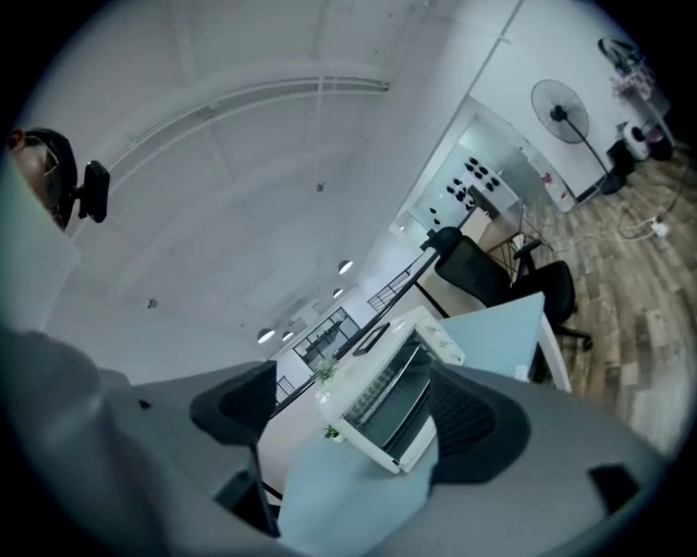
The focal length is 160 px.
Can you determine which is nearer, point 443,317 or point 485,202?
point 443,317

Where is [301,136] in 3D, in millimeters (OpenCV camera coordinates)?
(-771, -2307, 2049)

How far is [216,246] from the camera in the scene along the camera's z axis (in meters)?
2.475

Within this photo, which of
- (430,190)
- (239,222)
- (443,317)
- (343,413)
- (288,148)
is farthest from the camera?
(430,190)

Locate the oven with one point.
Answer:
[386,397]

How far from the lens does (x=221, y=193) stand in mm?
1902

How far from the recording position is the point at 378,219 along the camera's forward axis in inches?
165.58

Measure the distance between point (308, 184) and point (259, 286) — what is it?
3041 mm

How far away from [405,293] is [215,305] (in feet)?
14.369

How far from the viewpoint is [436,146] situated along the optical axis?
2114 mm

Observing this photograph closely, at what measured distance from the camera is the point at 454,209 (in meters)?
4.232

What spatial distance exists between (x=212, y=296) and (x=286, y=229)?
236.9 centimetres

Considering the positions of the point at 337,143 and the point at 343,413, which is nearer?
the point at 343,413

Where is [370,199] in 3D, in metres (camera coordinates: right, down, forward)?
(0.534, -2.086, 3.895)

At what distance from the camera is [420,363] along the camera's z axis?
21.75 inches

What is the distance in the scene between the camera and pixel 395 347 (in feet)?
1.377

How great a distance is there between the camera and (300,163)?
2482 mm

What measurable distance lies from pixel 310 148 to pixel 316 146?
119 millimetres
